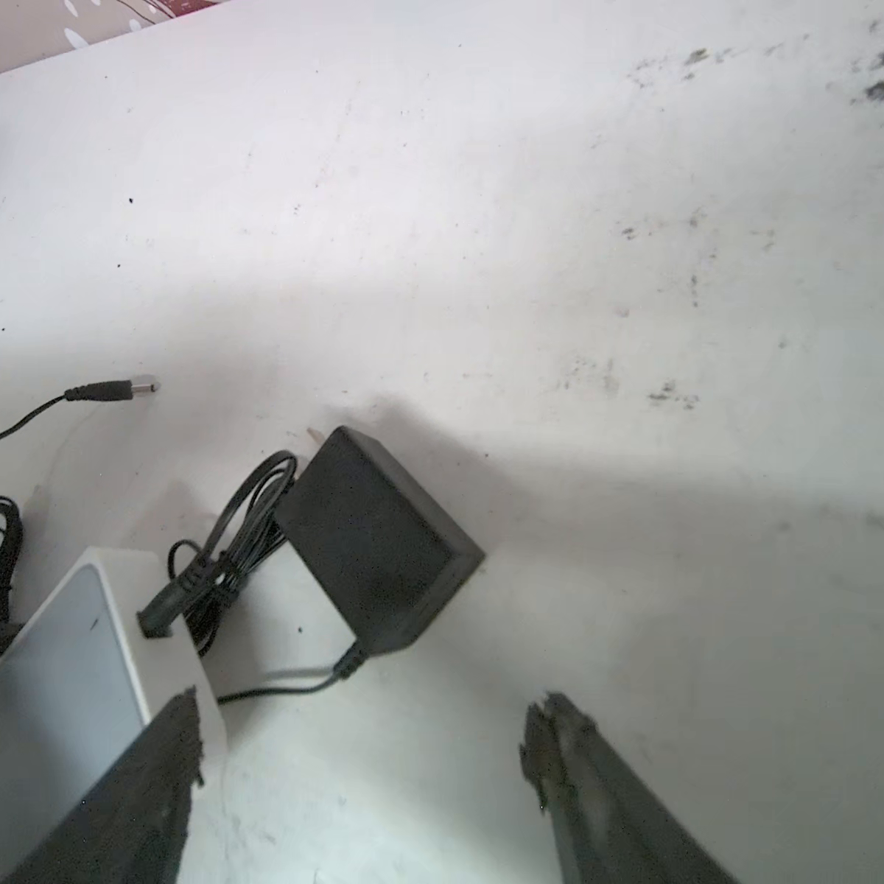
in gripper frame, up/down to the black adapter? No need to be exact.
It's 5 mm up.
